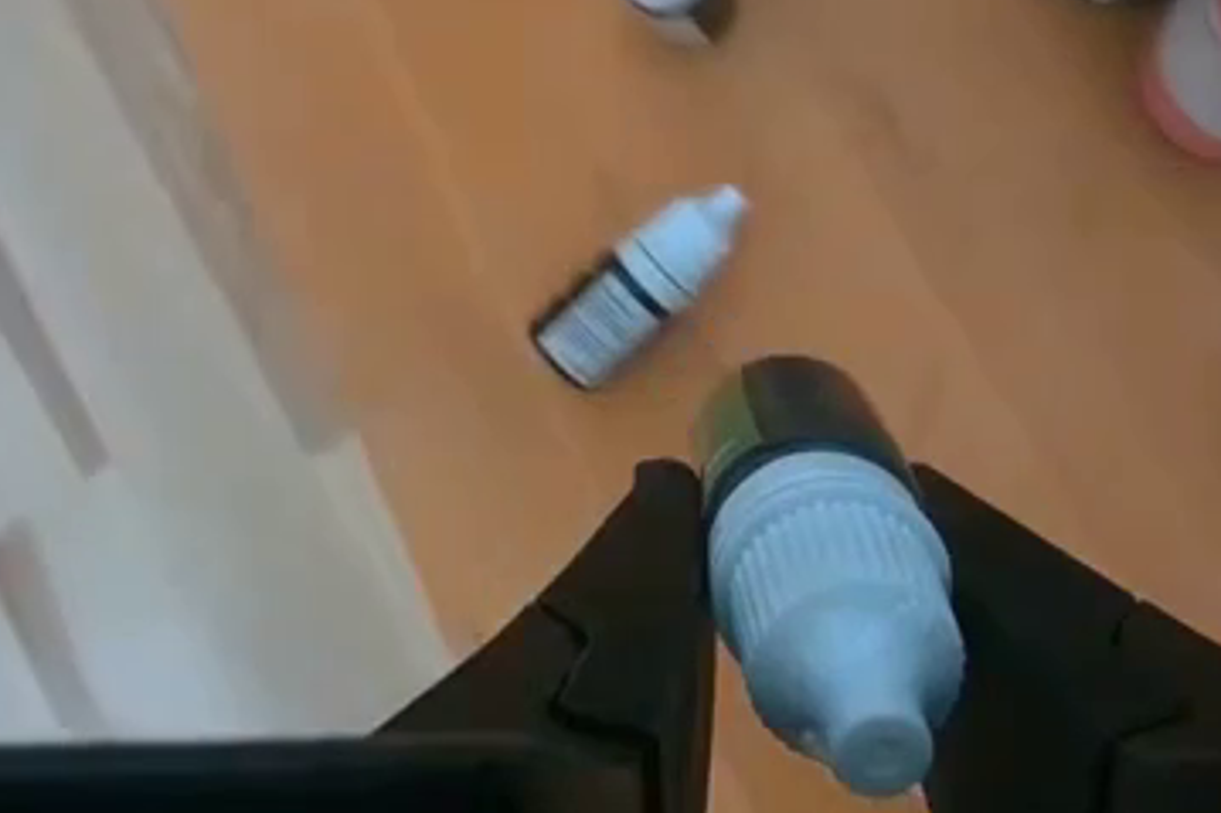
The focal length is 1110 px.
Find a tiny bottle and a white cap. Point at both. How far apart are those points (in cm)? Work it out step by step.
Tiny bottle: pixel (600, 321), depth ≈ 20.8 cm
White cap: pixel (828, 549), depth ≈ 8.0 cm
Gap across the image ≈ 3.1 cm
Depth gap = 20.8 - 8.0 = 12.8 cm
Straight-line distance = √(gap across the image² + depth gap²) = √(3.1² + 12.8²) = 13.2 cm
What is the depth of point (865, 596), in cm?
7.6
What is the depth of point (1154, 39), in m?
0.195
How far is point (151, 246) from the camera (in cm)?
25.2
